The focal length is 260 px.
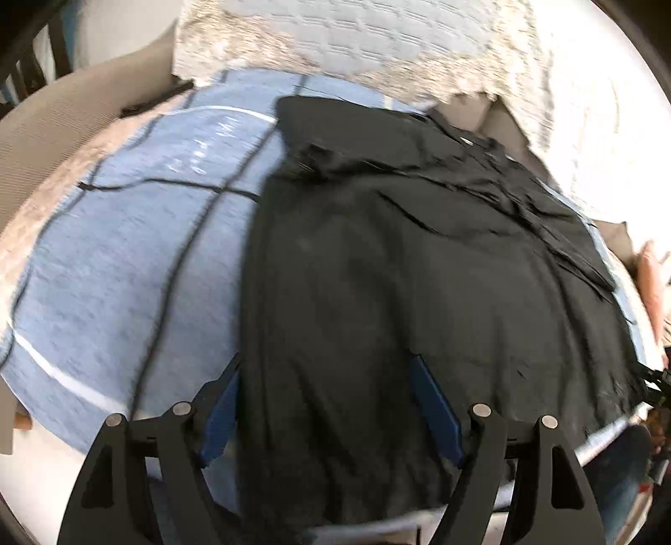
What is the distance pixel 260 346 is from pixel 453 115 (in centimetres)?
58.0

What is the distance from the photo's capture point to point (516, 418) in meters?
0.114

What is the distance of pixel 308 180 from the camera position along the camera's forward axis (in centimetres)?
19.3

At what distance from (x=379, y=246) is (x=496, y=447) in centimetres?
13.1

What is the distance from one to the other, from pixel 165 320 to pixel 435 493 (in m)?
0.159

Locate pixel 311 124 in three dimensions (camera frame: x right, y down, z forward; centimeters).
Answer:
(-2.5, -16.5, 25.3)

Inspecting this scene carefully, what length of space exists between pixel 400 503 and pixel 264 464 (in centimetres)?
6.4

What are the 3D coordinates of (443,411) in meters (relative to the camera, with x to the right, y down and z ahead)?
(0.036, 0.046, 0.072)

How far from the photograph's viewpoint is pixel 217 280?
0.130 meters

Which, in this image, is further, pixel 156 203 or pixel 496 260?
pixel 496 260

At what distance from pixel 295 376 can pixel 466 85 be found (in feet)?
1.944

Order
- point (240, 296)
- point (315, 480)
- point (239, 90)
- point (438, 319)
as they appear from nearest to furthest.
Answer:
point (315, 480)
point (240, 296)
point (438, 319)
point (239, 90)

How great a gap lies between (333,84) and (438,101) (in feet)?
0.695

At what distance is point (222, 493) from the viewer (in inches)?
2.71

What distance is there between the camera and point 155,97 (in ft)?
0.973

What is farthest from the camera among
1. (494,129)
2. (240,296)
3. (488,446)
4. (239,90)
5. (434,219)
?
(494,129)

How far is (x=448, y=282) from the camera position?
0.161 m

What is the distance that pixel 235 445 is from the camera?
8.3cm

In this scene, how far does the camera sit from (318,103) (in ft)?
0.979

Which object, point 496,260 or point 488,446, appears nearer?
point 488,446

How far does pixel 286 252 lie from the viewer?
0.462 ft

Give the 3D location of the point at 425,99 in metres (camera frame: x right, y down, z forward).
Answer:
(0.184, -0.355, 0.418)
